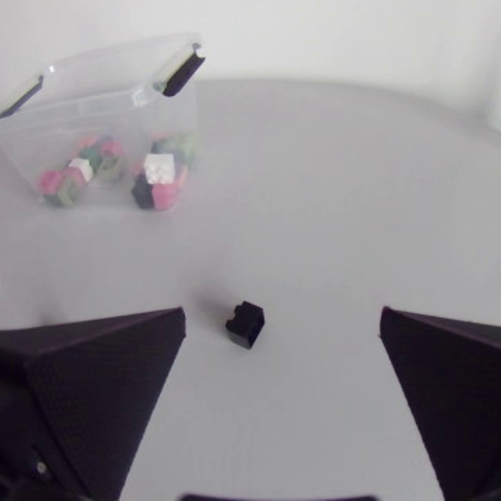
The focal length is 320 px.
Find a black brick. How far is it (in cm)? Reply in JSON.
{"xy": [247, 323], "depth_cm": 26.4}
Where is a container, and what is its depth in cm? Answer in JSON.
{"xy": [63, 84], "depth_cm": 36.9}
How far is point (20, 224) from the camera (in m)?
0.367
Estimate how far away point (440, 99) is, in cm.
61.2
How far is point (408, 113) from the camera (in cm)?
54.1
